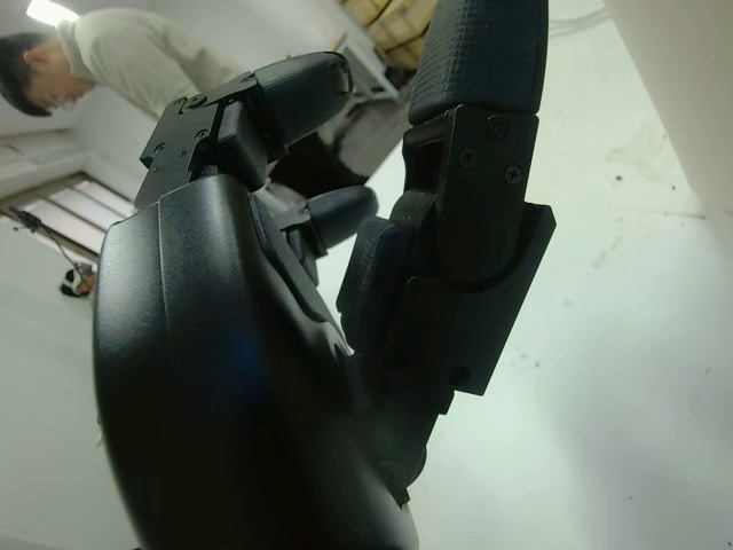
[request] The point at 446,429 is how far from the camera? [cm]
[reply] 20.2
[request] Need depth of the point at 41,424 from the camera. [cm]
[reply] 152.0
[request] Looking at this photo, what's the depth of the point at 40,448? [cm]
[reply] 144.5
